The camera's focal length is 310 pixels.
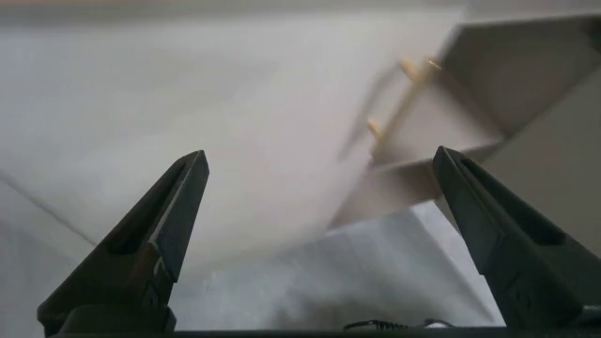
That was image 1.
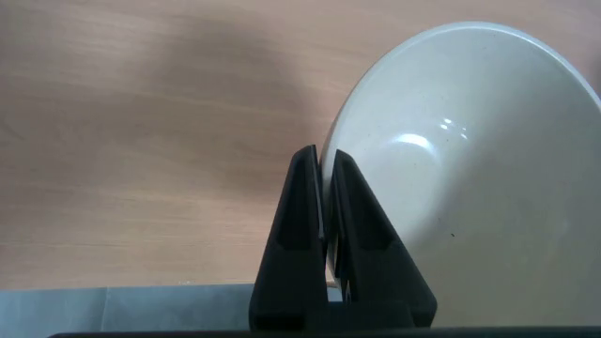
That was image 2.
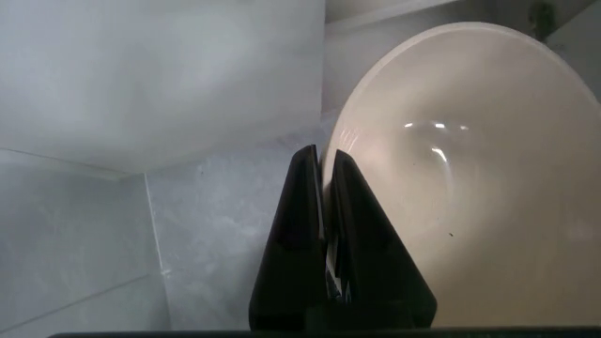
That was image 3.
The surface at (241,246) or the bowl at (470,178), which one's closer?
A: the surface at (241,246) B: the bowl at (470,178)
B

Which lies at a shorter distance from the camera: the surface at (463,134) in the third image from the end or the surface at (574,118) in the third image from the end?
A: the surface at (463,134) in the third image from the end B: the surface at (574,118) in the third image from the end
B

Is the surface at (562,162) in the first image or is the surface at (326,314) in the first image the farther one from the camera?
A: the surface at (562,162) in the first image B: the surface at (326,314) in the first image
B

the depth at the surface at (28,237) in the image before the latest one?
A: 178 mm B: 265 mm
A

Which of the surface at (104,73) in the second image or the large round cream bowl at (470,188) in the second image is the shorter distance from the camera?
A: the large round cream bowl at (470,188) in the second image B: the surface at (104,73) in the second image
A

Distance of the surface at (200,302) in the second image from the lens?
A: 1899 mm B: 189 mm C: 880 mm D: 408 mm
C

